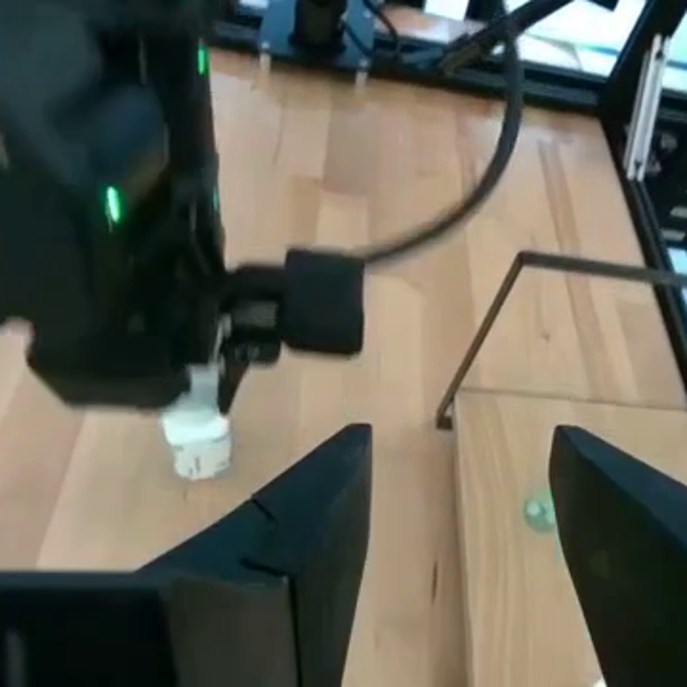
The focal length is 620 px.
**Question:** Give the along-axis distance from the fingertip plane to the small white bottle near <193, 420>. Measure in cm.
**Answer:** 22 cm forward.

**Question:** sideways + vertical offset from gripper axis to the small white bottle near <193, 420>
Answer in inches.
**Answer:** Shift 5 in to the left and 4 in down.

